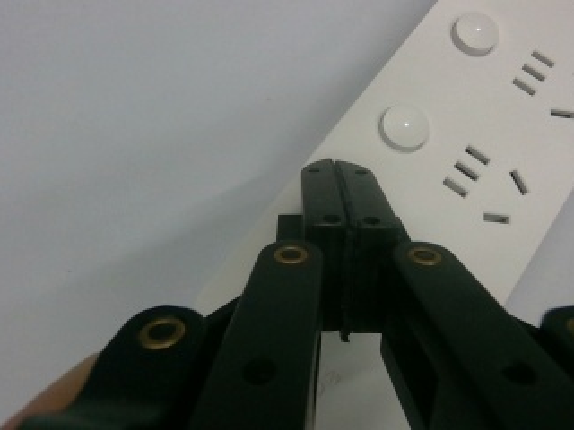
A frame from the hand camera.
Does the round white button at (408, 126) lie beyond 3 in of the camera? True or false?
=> True.
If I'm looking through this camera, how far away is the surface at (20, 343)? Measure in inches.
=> 5.2 in.
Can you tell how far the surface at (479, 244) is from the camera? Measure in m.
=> 0.111 m.
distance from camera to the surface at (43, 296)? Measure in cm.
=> 13.5 cm.
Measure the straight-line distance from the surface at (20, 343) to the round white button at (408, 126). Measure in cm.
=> 14.4 cm.
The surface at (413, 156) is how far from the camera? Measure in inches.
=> 4.6 in.
